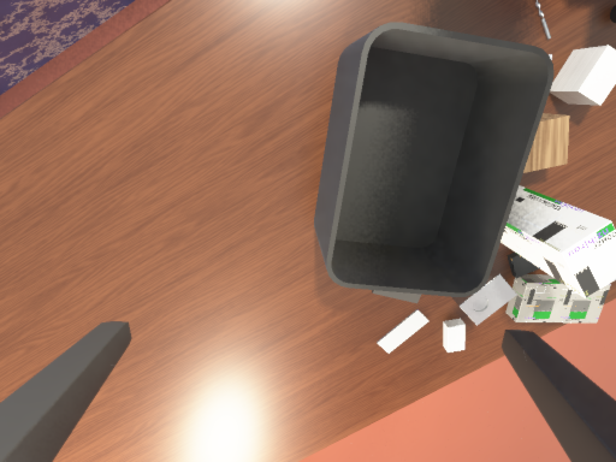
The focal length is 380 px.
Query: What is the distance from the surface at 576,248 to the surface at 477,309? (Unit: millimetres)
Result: around 235 mm
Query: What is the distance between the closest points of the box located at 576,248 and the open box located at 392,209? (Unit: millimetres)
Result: around 24 mm
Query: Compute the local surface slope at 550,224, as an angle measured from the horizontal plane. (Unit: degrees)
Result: around 90°
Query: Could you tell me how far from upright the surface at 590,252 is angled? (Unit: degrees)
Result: around 90°
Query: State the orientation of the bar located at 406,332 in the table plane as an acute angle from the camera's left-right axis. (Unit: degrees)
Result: around 43°
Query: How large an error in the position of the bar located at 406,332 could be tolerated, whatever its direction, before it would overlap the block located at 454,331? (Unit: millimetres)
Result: around 24 mm
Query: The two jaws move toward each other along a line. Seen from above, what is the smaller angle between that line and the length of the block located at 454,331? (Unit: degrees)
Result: around 82°
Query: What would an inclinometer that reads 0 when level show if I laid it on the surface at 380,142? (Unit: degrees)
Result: around 0°
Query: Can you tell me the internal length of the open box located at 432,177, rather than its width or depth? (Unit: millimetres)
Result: around 246 mm
